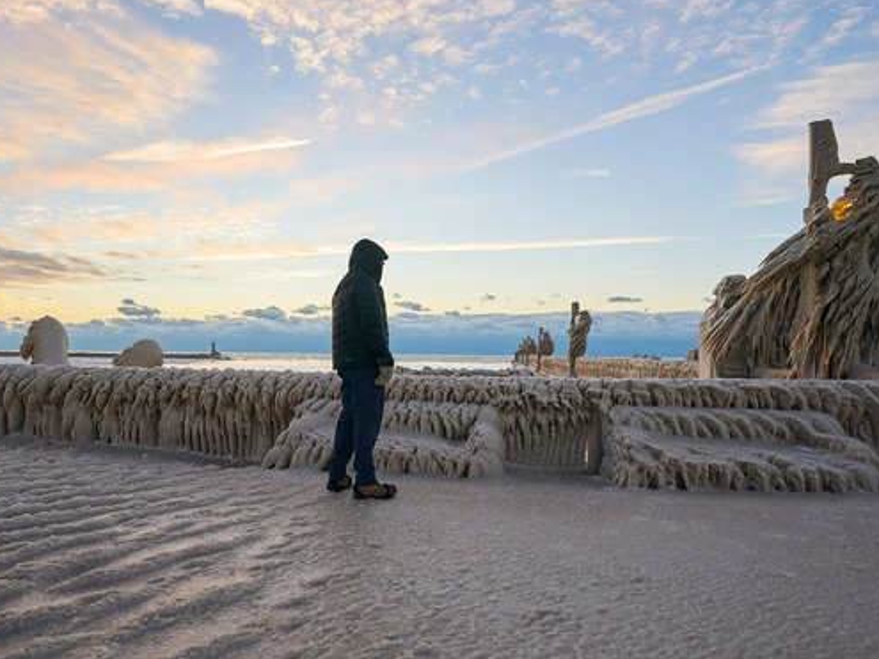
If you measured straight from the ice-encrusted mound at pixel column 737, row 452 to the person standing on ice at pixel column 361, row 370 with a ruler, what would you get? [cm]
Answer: 231.8 cm.
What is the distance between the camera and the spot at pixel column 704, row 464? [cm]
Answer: 391.2 cm.
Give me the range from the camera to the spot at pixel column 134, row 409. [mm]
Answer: 5364 mm.
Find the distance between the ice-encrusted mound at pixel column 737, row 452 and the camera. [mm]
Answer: 4035 mm.
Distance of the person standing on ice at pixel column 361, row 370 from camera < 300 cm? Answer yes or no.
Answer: No.
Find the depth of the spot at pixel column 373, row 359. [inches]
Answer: 166.9 in.
